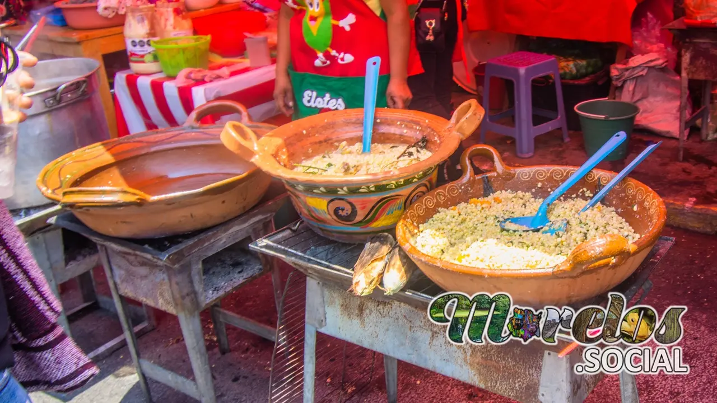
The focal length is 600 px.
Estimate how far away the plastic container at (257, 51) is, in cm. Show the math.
Opposite edges: (255, 36), (260, 67)
Real span: about 17.0 cm
Span in pixels = sqrt((260 - 255)^2 + (67 - 36)^2) = 31 px
Distance from the camera = focal length * real span / span in pixels = 600 * 17.0 / 31 = 329.0 cm
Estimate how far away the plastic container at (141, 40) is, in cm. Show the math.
Opposite edges: (137, 6), (145, 74)
Real span: about 38.3 cm
Span in pixels = sqrt((145 - 137)^2 + (74 - 6)^2) = 68 px
Distance from the camera = focal length * real span / span in pixels = 600 * 38.3 / 68 = 337.9 cm
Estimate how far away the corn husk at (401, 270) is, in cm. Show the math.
Opposite edges: (401, 248), (385, 294)
Real span: about 10.8 cm
Span in pixels = sqrt((401 - 385)^2 + (294 - 248)^2) = 49 px
Distance from the camera = focal length * real span / span in pixels = 600 * 10.8 / 49 = 132.2 cm
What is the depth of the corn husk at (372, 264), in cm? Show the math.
Opposite edges: (384, 232), (358, 295)
Real span: about 15.3 cm
Span in pixels = sqrt((384 - 358)^2 + (295 - 232)^2) = 68 px
Distance from the camera = focal length * real span / span in pixels = 600 * 15.3 / 68 = 135.0 cm
